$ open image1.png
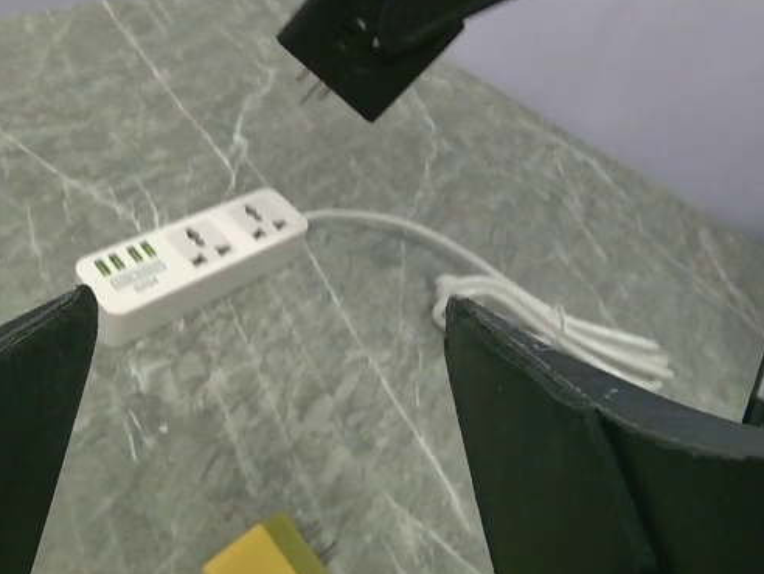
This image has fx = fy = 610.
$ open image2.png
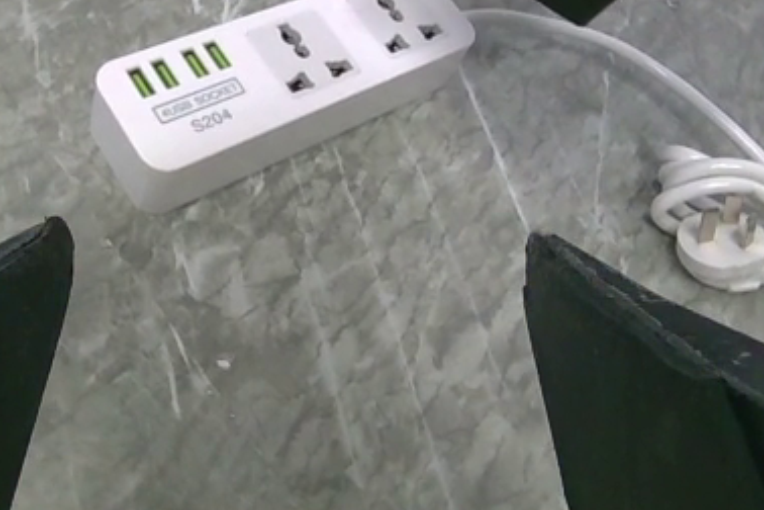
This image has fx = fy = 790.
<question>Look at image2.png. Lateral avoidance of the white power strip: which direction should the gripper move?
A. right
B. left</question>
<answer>A. right</answer>
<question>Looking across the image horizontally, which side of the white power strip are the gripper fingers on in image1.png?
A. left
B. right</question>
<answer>B. right</answer>
